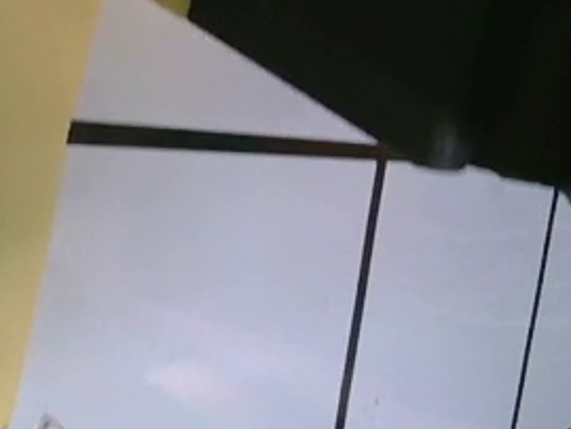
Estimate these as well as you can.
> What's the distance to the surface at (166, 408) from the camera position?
156 mm
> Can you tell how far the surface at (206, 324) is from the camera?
160 mm
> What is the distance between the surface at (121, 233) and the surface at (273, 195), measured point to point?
38 mm
